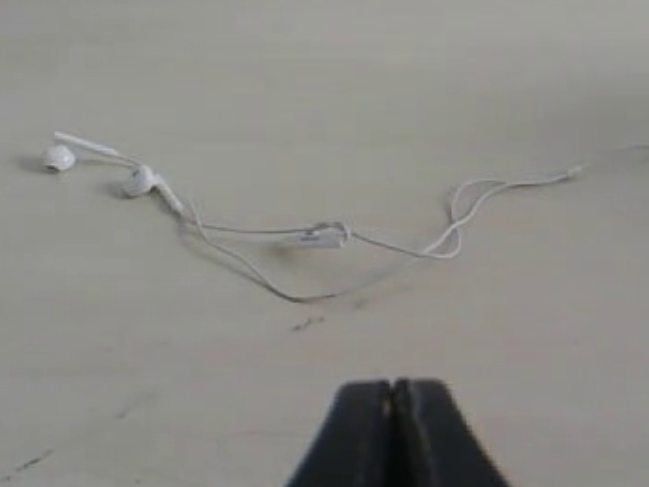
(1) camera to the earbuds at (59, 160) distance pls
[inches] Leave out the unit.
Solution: 18.6
